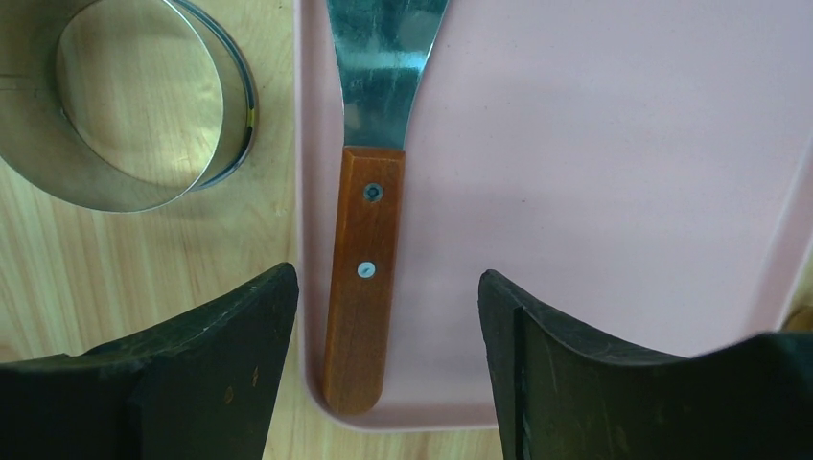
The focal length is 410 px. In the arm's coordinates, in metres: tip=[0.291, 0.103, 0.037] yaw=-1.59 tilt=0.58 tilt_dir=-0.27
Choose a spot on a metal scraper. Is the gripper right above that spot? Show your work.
Metal scraper: pixel (384, 29)
Where the gripper would land: (383, 269)
Gap right in the picture ≈ 0.003 m
Gap up in the picture ≈ 0.084 m
Picture right, in the arm's axes = (cos(yaw), sin(yaw)) = (cos(-1.59), sin(-1.59)) = (-0.019, -1.000)
Picture up, in the arm's axes = (-sin(yaw), cos(yaw)) = (1.000, -0.019)
Move = gap right * picture right + gap up * picture up = 0.003 * (-0.019, -1.000) + 0.084 * (1.000, -0.019) = (0.084, -0.005) m
Target = tip + move = (0.291, 0.103) + (0.084, -0.005) = (0.375, 0.098) m
Length of the move = sqrt(0.084^2 + (-0.005)^2) = 0.084 m
Lined up (within 0.02 m)? 0.084 >= 0.02, so no
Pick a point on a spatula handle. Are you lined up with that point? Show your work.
Spatula handle: pixel (371, 186)
Where the gripper would land: (383, 269)
Gap right in the picture ≈ -0.004 m
Gap up in the picture ≈ 0.032 m
Picture right, in the arm's axes = (cos(yaw), sin(yaw)) = (cos(-1.59), sin(-1.59)) = (-0.019, -1.000)
Picture up, in the arm's axes = (-sin(yaw), cos(yaw)) = (1.000, -0.019)
Move = gap right * picture right + gap up * picture up = -0.004 * (-0.019, -1.000) + 0.032 * (1.000, -0.019) = (0.032, 0.003) m
Target = tip + move = (0.291, 0.103) + (0.032, 0.003) = (0.323, 0.106) m
Length of the move = sqrt(0.032^2 + 0.003^2) = 0.032 m
Lined up (within 0.02 m)? 0.032 >= 0.02, so no
